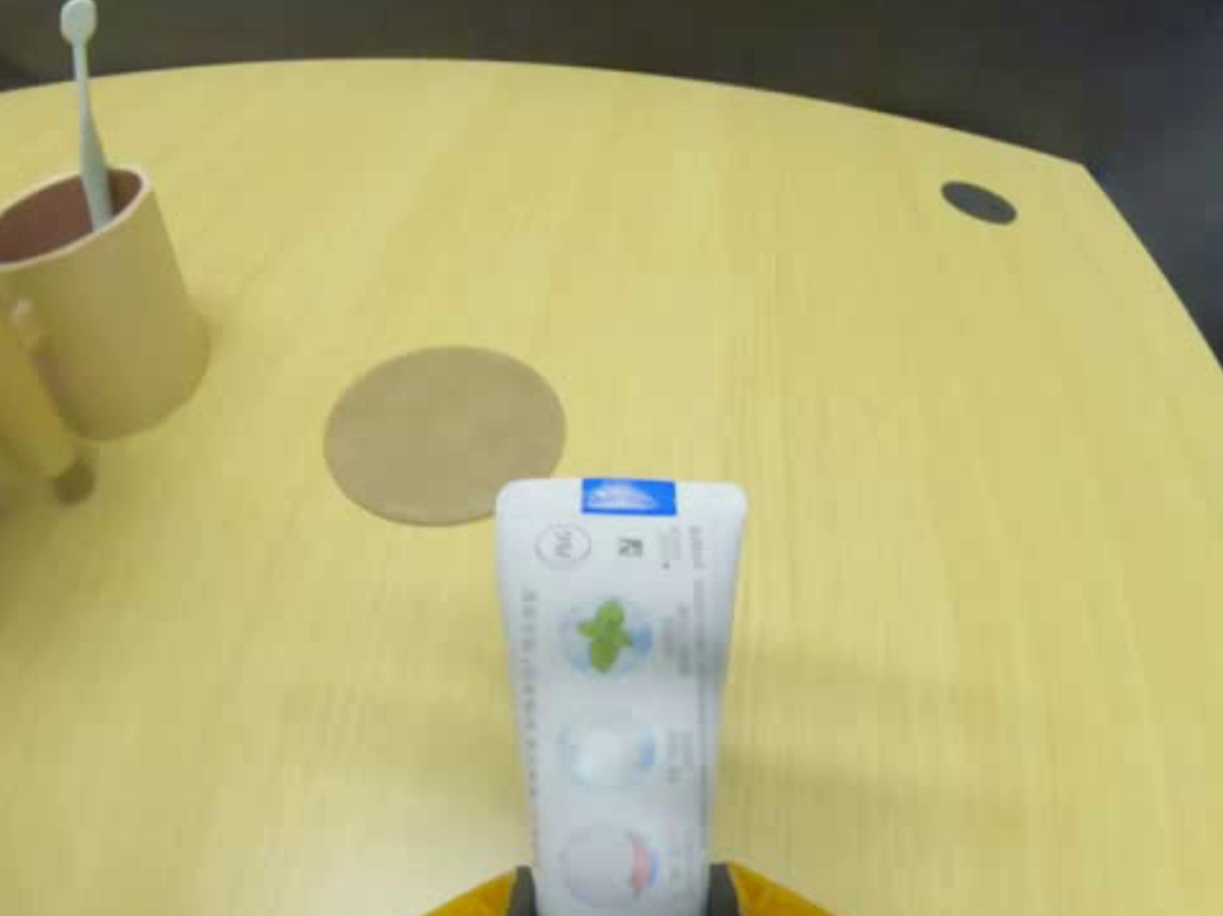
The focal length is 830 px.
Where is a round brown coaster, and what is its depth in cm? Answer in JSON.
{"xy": [443, 426], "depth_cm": 31.1}
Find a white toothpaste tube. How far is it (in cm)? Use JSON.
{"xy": [615, 546], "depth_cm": 11.9}
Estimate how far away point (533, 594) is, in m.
0.12
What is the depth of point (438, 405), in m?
0.32
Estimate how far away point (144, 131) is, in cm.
46.9
